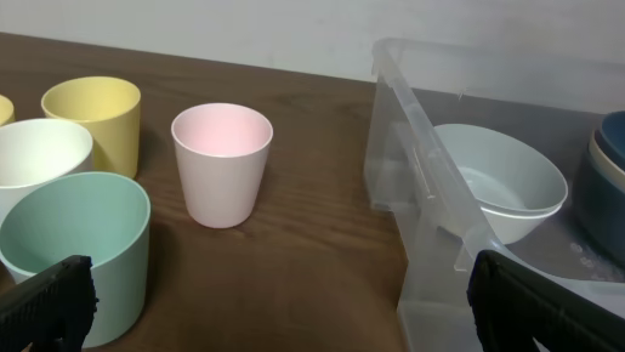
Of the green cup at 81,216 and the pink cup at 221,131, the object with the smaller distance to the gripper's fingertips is the green cup.
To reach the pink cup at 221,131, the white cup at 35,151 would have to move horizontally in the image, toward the right.
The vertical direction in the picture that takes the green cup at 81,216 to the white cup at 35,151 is up.
